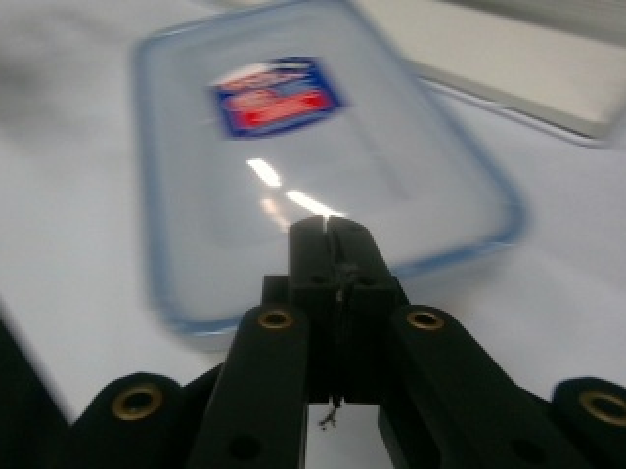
Question: which one is more distant the point at column 300, row 237 or the point at column 161, row 387
Answer: The point at column 300, row 237.

Question: camera to the point at column 2, row 317 distance pls
[centimetres]
Answer: 20.1 cm.

Question: Please report how much more distance separates the camera from the point at column 134, row 260 than from the point at column 495, row 319. [centimetres]
Answer: 3.0 cm.

